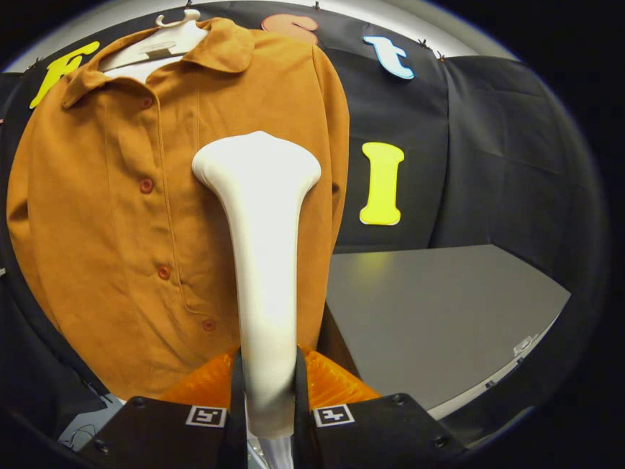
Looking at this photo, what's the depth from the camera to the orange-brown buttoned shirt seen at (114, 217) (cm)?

Somewhere near 16.8 centimetres.

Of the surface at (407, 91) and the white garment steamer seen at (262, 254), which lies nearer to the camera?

The white garment steamer seen at (262, 254) is nearer the lens.

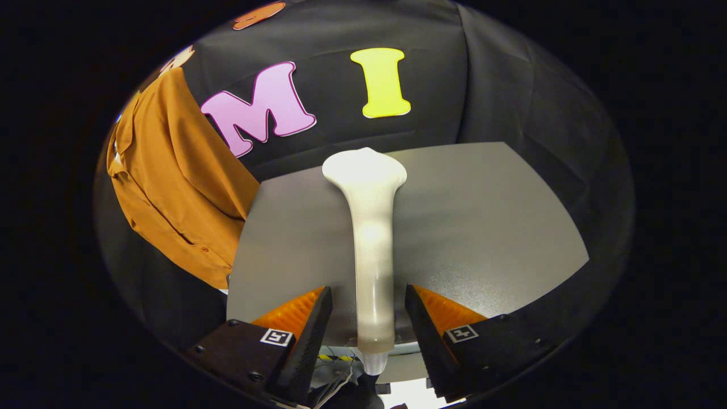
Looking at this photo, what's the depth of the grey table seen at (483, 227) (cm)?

Somewhere near 19.8 centimetres.

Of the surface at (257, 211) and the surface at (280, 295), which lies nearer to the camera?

The surface at (280, 295) is nearer the lens.

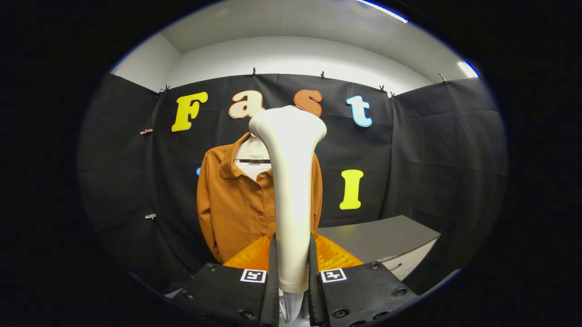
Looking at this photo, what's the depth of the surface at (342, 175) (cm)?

Somewhere near 94.6 centimetres.

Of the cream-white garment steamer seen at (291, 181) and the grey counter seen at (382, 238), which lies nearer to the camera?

The cream-white garment steamer is nearer the lens.

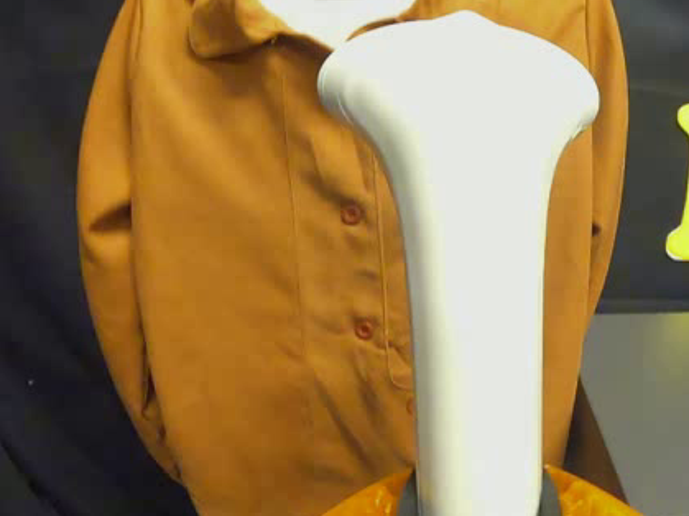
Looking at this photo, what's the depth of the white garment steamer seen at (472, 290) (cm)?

Somewhere near 11.7 centimetres.

